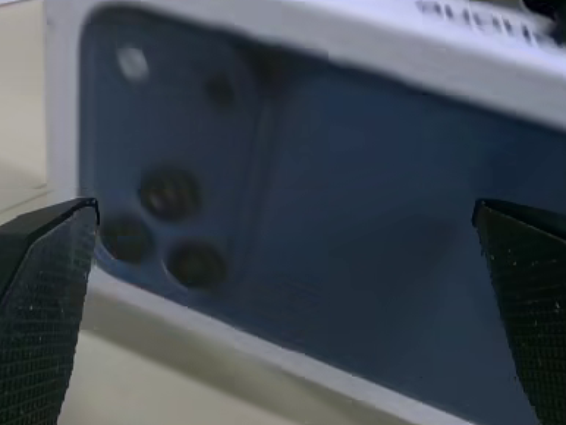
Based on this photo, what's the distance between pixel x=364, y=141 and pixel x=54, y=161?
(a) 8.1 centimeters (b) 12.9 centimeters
(a)
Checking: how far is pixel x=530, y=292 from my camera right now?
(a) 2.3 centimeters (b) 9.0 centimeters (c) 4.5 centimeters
(b)
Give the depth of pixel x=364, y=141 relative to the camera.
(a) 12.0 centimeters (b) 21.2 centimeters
(a)
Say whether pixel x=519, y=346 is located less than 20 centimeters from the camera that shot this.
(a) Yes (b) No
(a)
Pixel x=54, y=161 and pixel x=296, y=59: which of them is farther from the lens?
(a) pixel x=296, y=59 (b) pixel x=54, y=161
(b)
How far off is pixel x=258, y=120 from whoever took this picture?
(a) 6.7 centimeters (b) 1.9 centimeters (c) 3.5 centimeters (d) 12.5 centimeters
(d)
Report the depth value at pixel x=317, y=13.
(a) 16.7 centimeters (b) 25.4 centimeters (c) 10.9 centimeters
(c)
